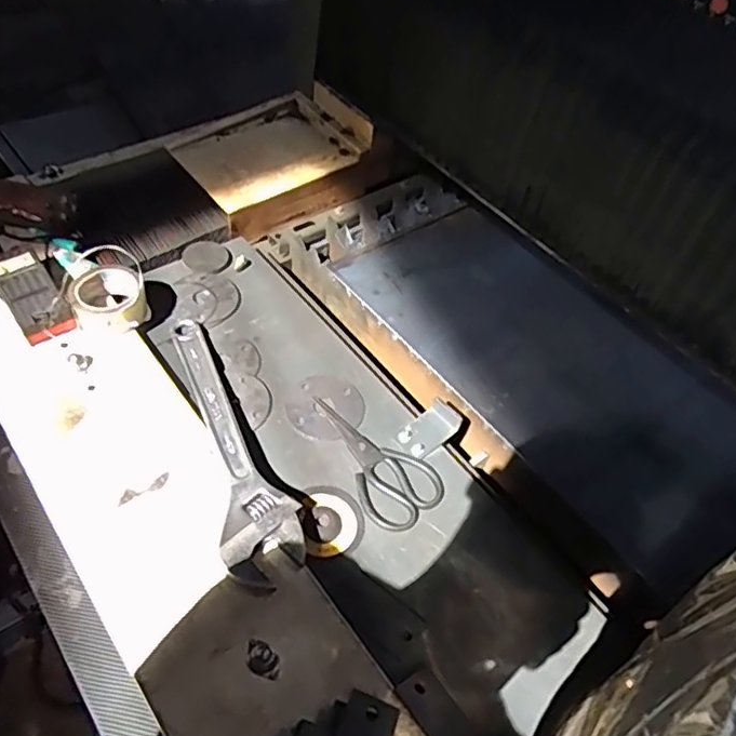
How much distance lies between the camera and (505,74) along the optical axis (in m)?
0.897

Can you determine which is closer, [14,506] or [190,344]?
[14,506]

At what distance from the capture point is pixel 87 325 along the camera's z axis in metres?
0.899

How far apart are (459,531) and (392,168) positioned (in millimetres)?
747

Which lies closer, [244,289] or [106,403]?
[106,403]

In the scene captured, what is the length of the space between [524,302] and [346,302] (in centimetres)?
28.7

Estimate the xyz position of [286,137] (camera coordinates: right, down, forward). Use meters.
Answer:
(-0.150, -0.426, 1.208)

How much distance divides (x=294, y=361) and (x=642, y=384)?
1.688 ft

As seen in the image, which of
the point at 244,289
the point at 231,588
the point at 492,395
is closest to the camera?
the point at 231,588

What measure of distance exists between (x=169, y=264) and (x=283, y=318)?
0.221 meters

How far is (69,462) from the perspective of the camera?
2.595 feet

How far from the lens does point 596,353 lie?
987mm

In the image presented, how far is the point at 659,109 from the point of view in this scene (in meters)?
0.786

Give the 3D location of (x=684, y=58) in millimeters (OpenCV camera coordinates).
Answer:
(375, -367, 794)

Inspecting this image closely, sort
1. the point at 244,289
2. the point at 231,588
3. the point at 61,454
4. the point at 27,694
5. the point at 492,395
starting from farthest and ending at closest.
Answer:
the point at 27,694, the point at 244,289, the point at 492,395, the point at 61,454, the point at 231,588

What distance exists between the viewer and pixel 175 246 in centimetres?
107.7

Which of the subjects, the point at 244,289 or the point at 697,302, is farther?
the point at 244,289

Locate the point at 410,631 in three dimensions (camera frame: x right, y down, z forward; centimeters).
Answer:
(4.7, 29.4, 73.2)

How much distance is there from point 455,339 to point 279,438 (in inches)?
11.83

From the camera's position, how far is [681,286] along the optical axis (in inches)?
33.05

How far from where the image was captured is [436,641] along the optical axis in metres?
0.724

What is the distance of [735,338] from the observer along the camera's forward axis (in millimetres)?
812

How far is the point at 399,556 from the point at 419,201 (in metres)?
0.703
